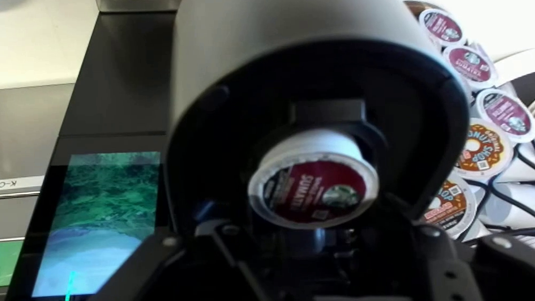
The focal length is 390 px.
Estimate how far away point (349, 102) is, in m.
0.135
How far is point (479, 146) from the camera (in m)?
0.278
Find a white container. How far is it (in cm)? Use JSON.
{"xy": [313, 187], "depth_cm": 14.8}
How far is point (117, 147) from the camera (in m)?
0.249
